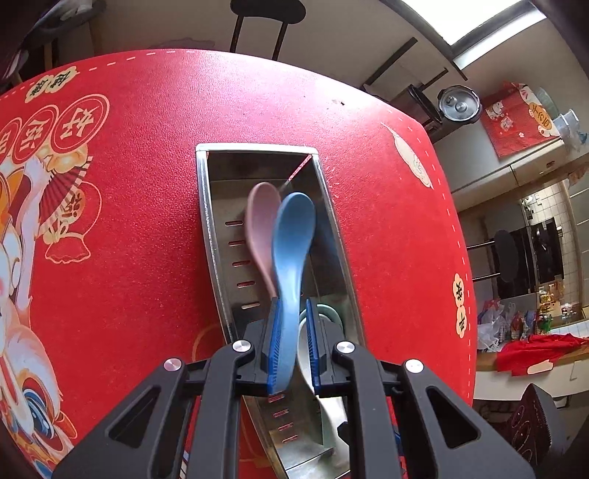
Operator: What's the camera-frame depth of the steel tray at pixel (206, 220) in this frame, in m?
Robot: About 0.123 m
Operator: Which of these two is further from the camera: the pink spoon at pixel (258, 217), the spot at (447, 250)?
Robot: The spot at (447, 250)
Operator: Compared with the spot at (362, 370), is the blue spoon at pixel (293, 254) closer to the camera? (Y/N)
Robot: N
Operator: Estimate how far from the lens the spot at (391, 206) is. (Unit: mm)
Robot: About 266 mm
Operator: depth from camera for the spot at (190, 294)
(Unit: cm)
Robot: About 14.5 cm
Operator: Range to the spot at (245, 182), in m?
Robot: About 0.179 m
